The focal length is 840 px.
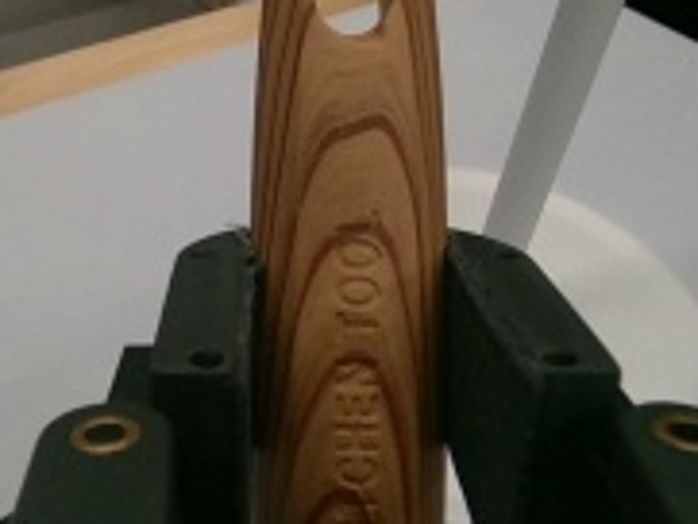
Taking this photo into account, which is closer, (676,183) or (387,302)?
(387,302)

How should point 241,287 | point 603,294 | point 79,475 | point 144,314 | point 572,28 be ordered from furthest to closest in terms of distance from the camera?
point 603,294 → point 144,314 → point 572,28 → point 241,287 → point 79,475

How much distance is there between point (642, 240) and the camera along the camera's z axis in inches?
17.35

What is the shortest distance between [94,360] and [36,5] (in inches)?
63.23

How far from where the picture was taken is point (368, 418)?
94 millimetres

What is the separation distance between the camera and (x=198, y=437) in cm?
7.5

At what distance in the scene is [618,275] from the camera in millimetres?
409

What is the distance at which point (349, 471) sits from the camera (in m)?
0.093

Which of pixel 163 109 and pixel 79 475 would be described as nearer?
pixel 79 475

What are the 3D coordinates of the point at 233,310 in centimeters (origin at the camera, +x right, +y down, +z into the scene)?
(-1.2, 0.5, 8.5)

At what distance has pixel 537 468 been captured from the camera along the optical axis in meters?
0.079

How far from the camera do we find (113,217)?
0.402m

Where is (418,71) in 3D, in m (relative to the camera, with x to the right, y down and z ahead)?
(0.008, -0.022, 0.099)

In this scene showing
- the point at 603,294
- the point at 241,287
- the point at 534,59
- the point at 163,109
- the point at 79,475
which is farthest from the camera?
the point at 534,59

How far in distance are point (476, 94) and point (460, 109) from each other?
0.022 m

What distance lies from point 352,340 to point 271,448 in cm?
1.6

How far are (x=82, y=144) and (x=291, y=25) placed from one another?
37.3 cm

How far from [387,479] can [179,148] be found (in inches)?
14.96

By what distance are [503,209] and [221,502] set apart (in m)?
0.270

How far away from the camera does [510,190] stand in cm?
32.7

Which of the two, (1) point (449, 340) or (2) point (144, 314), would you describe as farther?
(2) point (144, 314)

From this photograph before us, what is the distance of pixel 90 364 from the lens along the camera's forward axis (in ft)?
1.098

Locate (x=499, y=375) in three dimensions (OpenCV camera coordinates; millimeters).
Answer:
(14, 11, 84)
